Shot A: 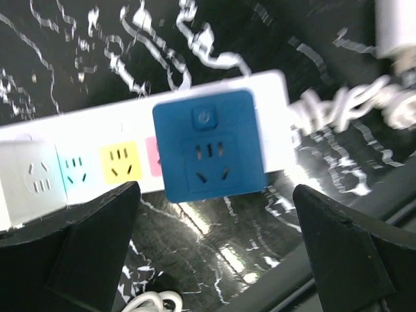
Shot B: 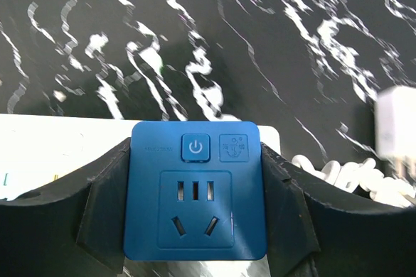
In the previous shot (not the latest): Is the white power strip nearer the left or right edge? left
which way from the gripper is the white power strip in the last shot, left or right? left
